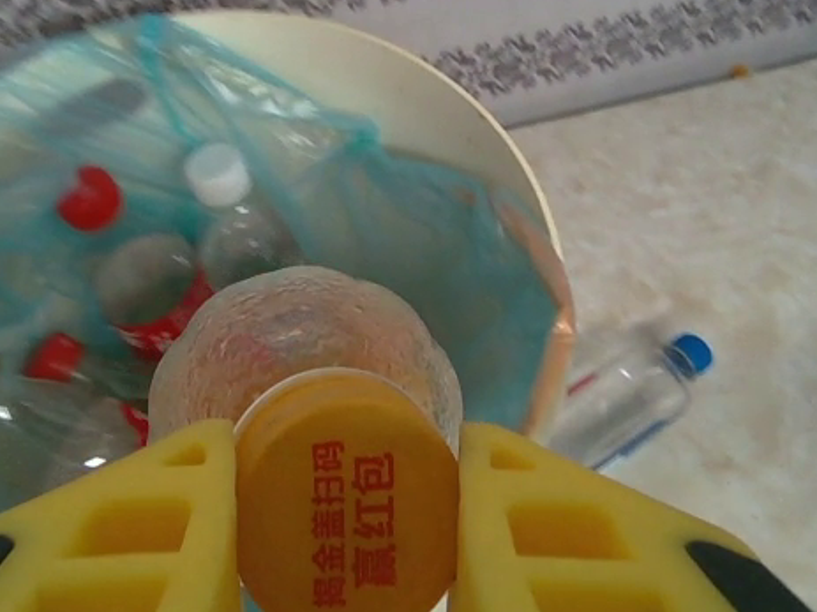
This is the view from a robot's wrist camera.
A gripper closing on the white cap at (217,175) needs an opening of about 0.033 m.
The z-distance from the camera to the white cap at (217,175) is 0.363 m.
